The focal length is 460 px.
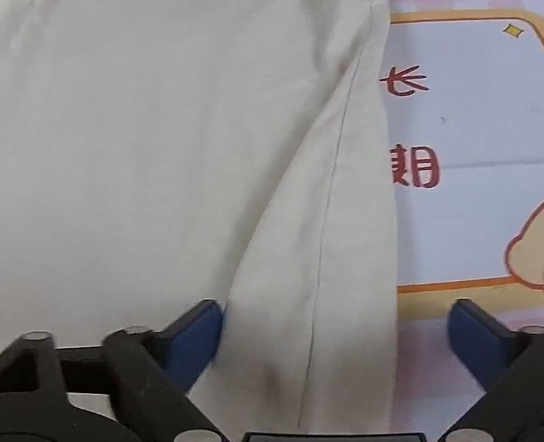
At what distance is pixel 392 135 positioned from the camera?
212mm

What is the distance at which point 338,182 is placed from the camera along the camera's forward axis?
166 mm

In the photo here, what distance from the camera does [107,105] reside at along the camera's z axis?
0.283 metres

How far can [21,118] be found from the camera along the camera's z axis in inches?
12.15

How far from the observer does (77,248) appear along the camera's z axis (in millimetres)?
216

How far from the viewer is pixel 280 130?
227mm

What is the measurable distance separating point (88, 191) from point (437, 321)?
187 millimetres

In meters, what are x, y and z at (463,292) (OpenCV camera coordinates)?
(0.070, 0.027, 0.158)

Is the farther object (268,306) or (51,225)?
(51,225)

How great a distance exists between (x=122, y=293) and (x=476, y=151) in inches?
6.75

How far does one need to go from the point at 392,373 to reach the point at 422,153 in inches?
4.37

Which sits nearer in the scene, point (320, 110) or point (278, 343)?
point (278, 343)

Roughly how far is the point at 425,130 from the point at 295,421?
0.148 metres

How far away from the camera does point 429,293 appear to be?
16.1cm

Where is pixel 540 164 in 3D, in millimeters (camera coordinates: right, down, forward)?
(120, -25, 181)

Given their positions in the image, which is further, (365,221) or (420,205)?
(420,205)

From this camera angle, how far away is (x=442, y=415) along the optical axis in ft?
0.432

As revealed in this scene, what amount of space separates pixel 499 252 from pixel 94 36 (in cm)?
35.7

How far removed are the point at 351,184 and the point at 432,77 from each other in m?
0.109

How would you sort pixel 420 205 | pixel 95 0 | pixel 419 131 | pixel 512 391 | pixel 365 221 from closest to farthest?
pixel 512 391
pixel 365 221
pixel 420 205
pixel 419 131
pixel 95 0

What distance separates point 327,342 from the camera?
136mm

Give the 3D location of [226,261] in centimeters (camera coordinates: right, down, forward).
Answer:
(-1.9, 1.7, 19.1)

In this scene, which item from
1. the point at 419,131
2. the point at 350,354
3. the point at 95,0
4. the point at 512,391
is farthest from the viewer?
the point at 95,0
